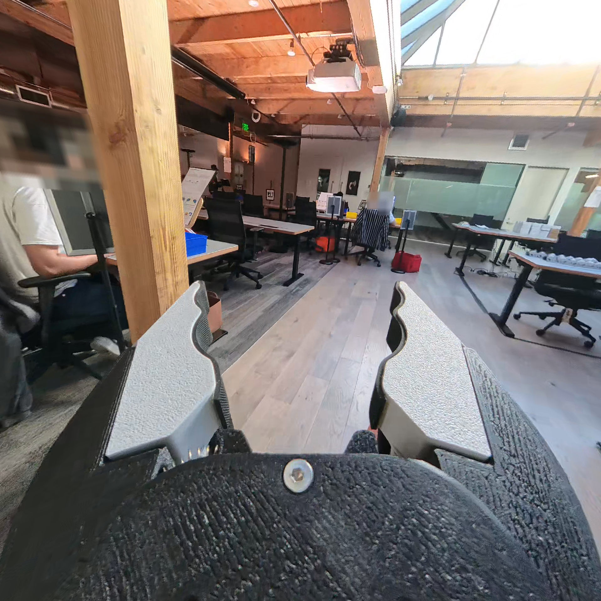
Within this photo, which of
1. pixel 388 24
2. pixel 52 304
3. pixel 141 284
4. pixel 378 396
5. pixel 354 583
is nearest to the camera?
pixel 354 583

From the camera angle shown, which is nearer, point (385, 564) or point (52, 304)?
point (385, 564)

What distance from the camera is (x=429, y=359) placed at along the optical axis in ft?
0.265

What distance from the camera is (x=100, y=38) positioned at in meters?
0.646

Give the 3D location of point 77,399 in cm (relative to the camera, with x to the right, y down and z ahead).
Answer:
(-121.6, 53.8, 137.3)

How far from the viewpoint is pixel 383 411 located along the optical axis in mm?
71

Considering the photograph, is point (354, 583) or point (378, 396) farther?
point (378, 396)

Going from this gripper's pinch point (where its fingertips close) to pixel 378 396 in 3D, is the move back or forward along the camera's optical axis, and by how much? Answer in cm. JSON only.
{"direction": "back", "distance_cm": 8.1}

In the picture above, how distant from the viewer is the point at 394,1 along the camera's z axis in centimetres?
329.5

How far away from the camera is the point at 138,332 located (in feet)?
3.304

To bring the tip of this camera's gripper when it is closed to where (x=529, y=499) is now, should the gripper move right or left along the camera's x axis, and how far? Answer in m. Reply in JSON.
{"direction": "right", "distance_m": 0.046}

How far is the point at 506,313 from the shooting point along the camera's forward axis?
2739mm

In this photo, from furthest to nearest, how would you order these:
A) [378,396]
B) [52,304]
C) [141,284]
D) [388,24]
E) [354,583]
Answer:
[388,24] → [52,304] → [141,284] → [378,396] → [354,583]

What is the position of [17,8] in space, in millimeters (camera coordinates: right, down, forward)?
(-3771, -3883, 3355)

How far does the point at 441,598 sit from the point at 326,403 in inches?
62.45

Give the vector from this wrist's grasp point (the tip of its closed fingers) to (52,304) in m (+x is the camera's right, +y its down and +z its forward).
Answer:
(-1.140, 0.033, 1.006)

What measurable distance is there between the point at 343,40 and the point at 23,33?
4629mm

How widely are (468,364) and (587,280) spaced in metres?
3.474

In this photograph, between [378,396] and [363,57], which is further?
[363,57]

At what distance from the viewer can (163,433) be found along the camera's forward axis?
6.1 centimetres

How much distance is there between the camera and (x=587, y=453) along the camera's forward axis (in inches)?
54.17

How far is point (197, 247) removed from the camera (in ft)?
5.058

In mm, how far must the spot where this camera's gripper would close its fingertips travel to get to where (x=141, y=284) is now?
946

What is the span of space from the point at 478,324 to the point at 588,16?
6.333 metres

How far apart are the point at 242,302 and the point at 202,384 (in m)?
2.699

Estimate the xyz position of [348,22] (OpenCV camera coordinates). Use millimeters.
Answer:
(640, -3685, 3337)

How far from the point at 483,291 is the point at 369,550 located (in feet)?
15.933
